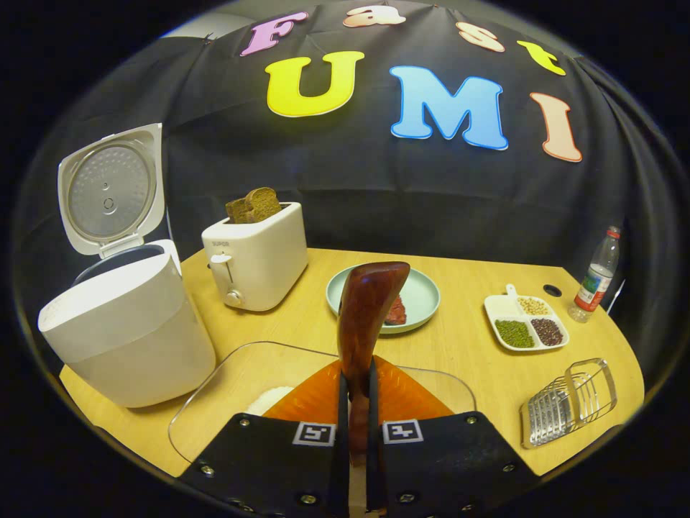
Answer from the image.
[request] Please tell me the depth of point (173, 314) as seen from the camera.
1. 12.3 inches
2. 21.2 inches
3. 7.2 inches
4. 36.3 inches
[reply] 3.
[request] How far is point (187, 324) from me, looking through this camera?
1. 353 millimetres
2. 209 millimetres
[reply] 2.
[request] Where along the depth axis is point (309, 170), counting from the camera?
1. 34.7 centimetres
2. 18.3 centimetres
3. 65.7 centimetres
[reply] 3.
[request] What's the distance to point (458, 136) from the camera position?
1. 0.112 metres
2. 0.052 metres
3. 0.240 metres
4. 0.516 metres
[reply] 4.
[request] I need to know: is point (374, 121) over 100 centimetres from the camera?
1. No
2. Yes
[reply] 1.
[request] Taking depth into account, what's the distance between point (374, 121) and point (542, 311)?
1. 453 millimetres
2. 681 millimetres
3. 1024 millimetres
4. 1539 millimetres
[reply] 2.
